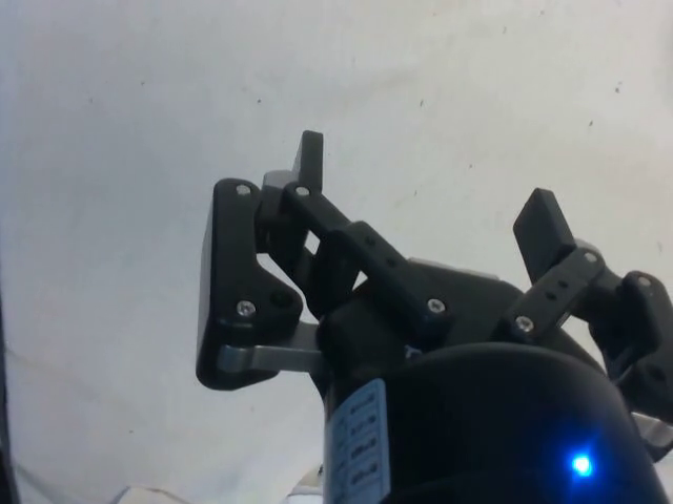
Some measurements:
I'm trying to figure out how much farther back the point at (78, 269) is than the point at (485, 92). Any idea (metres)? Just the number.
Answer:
0.09
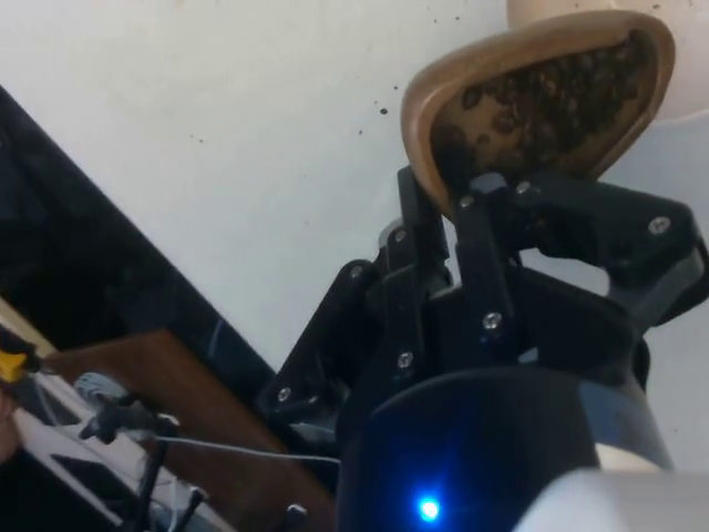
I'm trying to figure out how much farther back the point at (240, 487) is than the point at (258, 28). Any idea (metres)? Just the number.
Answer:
0.72
